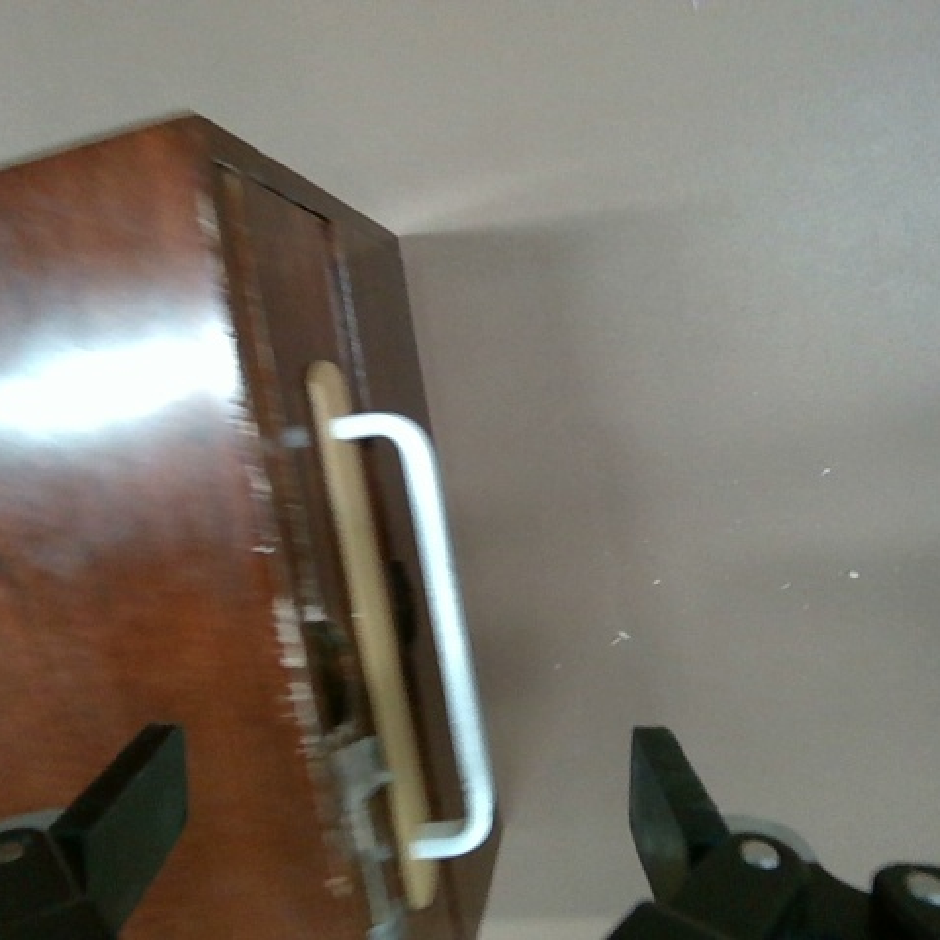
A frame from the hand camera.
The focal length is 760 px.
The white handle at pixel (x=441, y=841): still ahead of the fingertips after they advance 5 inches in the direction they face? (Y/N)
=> N
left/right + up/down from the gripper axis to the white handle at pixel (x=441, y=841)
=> 0.2 inches to the right, 3.0 inches down
